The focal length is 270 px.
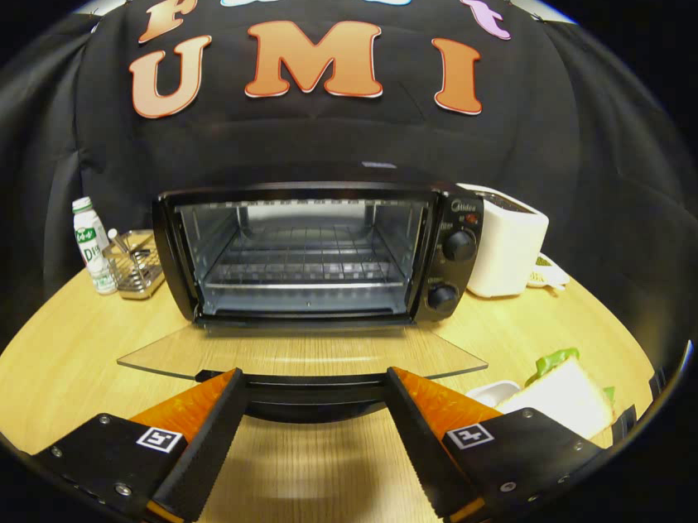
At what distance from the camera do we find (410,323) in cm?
31.0

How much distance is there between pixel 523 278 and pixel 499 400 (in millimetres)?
280

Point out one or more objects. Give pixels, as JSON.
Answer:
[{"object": "light wood-grain table", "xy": [64, 352]}]

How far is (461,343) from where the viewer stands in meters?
0.318

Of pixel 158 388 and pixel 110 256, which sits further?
pixel 110 256

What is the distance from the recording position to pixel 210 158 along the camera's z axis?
1.960ft

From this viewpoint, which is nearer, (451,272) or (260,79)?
(451,272)

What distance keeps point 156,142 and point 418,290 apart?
0.783 m

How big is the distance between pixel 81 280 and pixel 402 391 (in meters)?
0.679

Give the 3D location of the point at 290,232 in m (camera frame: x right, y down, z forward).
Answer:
(-0.104, -0.059, 0.474)

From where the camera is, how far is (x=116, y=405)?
0.555 feet

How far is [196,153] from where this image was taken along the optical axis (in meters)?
0.585

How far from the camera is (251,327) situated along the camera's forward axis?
28.6cm

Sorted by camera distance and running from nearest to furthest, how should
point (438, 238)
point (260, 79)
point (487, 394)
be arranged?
point (487, 394) → point (438, 238) → point (260, 79)

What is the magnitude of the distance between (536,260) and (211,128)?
0.795 metres

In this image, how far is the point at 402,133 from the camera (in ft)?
2.010

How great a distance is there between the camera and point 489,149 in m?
0.644

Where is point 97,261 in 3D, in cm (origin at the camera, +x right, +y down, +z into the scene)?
(-41.2, -0.2, 30.5)
